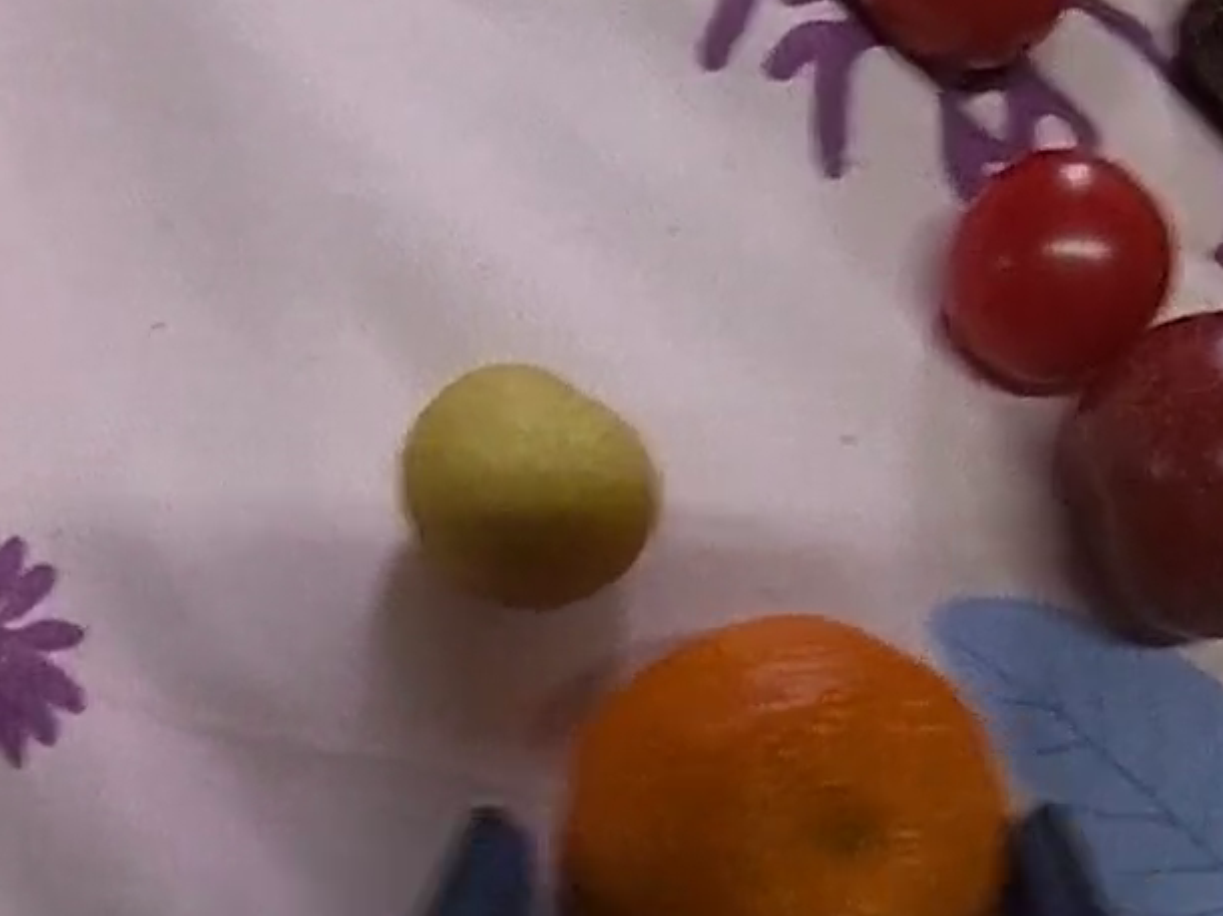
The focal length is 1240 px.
Input: If this picture were projected onto a screen, which side would the dark red plum be on for the audience in front: left or right?
Output: right
Input: If you crop this photo from the top edge downward, is the dark red plum the last of the two to be cut away, compared with the orange located at (786,836)?
Output: no
Input: If a vertical crop line were drawn between the dark red plum and the orange located at (786,836), which side, right or left, should you keep to retain the dark red plum?
Output: right
Input: If image x increased to the left instead, would the x of the orange located at (786,836) minus the x of the small beige fruit located at (526,488) be negative or positive?
Output: negative
